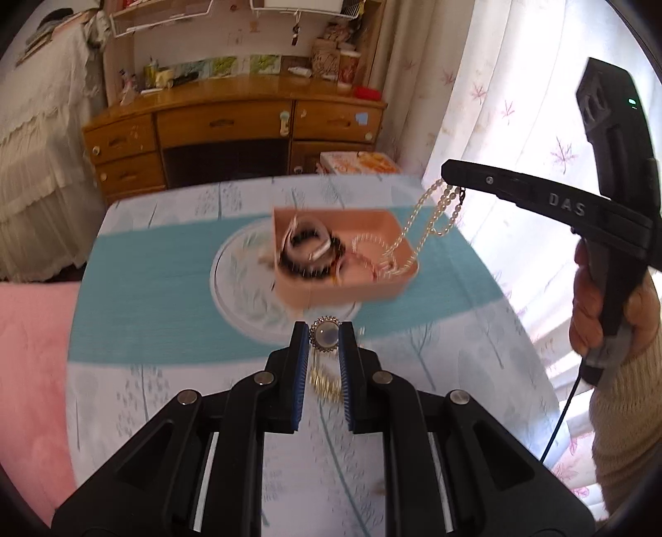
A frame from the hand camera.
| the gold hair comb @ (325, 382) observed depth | 9.2 inches |
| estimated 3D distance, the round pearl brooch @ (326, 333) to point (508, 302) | 14.5 inches |
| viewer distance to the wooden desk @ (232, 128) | 29.7 inches |
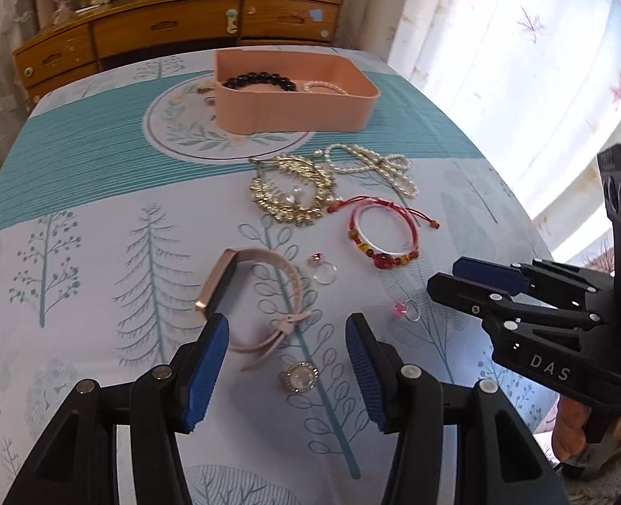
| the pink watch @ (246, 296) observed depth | 6.6 inches |
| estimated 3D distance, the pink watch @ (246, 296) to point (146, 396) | 4.3 inches |
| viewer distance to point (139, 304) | 5.9 inches |
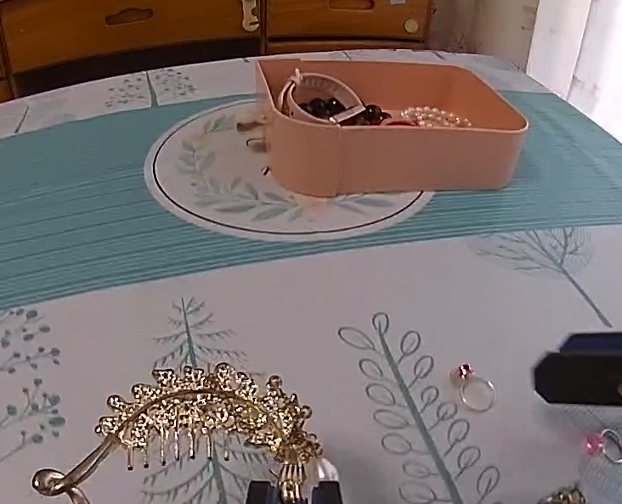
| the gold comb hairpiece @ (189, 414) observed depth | 5.5 inches |
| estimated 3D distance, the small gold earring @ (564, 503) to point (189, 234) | 9.1 inches |
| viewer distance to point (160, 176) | 13.3 inches |
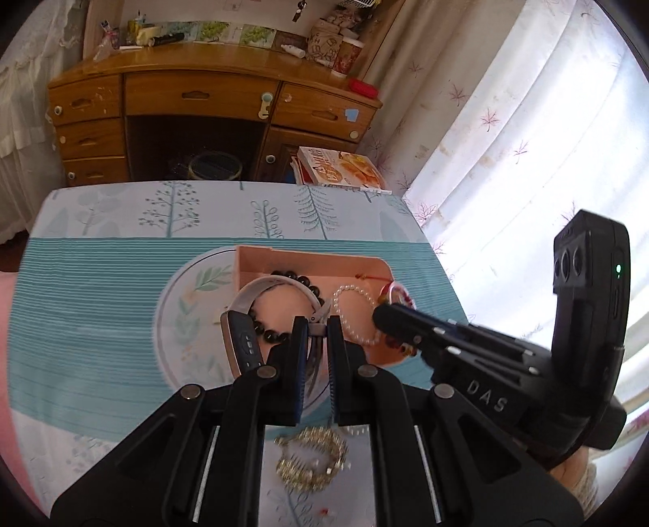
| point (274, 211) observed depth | 13.4 inches |
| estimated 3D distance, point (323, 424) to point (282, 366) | 7.0 inches |
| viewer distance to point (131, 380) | 6.3 inches |
